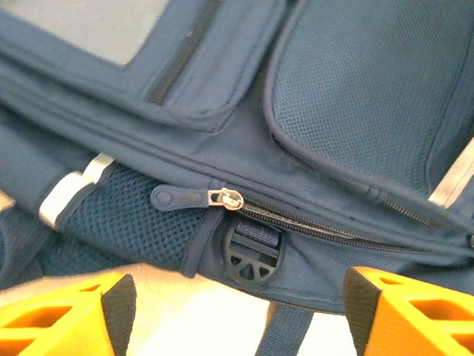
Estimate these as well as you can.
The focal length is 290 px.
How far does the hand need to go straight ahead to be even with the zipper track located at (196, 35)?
10.2 cm

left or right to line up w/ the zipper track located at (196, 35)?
left

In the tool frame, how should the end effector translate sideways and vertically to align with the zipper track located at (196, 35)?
left: 2.4 cm, up: 7.2 cm

